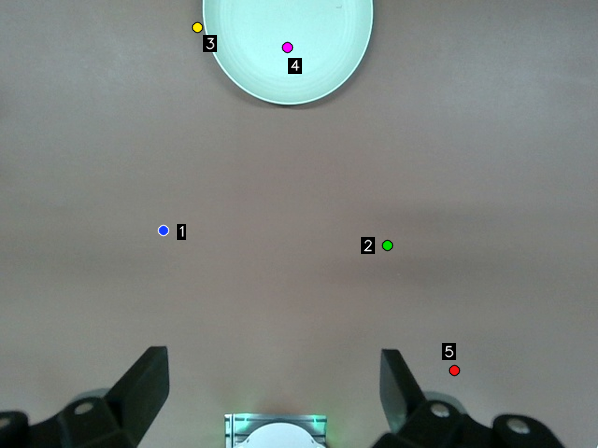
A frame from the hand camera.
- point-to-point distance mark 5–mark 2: 29 cm.
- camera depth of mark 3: 50 cm.
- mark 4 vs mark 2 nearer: Mark 4.
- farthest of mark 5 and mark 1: Mark 5.
